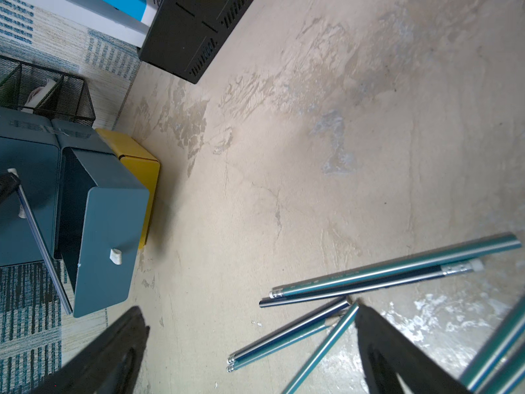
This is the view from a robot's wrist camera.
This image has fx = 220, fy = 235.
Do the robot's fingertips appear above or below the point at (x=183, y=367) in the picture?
In the picture, the robot's fingertips are above the point at (x=183, y=367).
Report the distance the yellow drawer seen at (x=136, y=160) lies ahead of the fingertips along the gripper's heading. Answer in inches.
Around 12.6 inches to go.
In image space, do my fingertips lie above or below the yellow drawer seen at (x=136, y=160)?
The fingertips appear below the yellow drawer seen at (x=136, y=160) in the photo.
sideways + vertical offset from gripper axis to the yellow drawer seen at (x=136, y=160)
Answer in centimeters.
Shift 20.8 centimeters left and 3.8 centimeters down.
